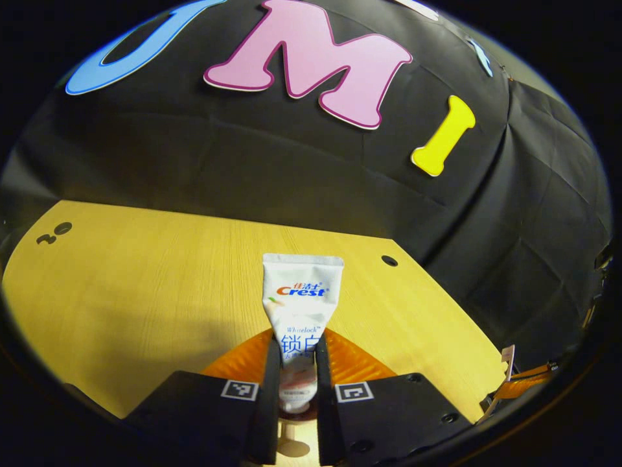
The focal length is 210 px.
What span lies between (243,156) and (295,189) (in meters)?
0.14

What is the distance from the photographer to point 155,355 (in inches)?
5.57

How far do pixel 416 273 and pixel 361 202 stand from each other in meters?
0.27

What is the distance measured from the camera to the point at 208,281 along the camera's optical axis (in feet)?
0.91

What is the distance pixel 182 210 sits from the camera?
1.322ft

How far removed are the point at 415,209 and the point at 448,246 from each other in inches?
12.17

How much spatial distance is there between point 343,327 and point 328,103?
1.470 ft

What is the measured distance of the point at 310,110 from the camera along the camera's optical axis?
13.05 inches

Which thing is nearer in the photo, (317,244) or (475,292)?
(317,244)

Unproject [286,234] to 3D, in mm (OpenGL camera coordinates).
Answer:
(-57, -2, -476)

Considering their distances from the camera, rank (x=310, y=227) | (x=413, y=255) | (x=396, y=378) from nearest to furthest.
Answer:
(x=396, y=378) < (x=310, y=227) < (x=413, y=255)

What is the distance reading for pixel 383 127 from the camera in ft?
1.28

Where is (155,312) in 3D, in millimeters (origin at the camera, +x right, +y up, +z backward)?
(-197, -114, -192)

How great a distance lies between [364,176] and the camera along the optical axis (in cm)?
46.8

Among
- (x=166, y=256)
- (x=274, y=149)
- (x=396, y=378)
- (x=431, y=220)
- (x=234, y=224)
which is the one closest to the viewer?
(x=396, y=378)

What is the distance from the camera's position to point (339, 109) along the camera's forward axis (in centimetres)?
34.0

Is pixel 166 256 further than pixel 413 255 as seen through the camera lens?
No

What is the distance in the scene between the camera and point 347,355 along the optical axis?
0.319ft

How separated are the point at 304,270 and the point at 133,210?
468mm

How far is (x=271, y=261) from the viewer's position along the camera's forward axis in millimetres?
116

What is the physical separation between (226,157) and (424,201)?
0.57 metres

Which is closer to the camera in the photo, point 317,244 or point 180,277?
point 180,277

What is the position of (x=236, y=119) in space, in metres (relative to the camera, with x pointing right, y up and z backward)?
(-0.133, 0.239, -0.308)
